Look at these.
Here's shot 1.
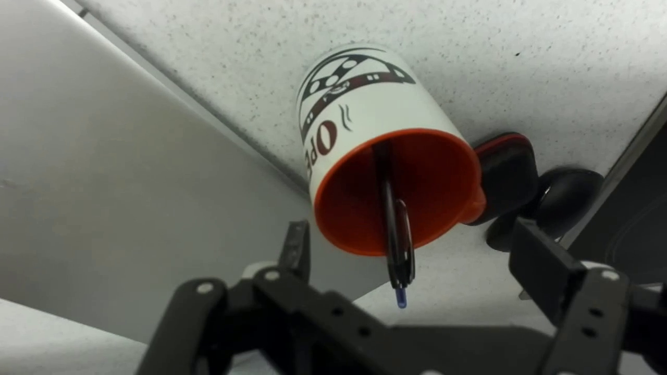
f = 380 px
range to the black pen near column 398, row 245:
20.0 cm
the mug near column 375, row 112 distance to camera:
17.0 cm
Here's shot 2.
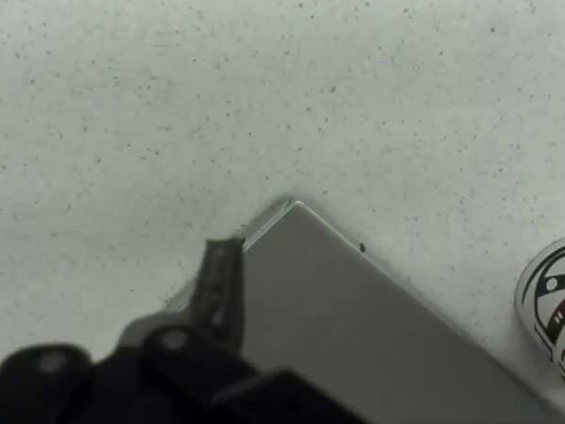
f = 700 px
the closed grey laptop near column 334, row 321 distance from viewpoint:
42.1 cm
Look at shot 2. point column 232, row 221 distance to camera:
40.3 cm
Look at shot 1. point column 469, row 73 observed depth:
25.7 cm
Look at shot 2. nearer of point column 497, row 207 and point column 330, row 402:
point column 330, row 402
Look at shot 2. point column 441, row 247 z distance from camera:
42.7 cm
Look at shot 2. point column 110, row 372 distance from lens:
11.6 cm
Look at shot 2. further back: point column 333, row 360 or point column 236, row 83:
point column 333, row 360
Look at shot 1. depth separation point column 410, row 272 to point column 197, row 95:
3.5 cm
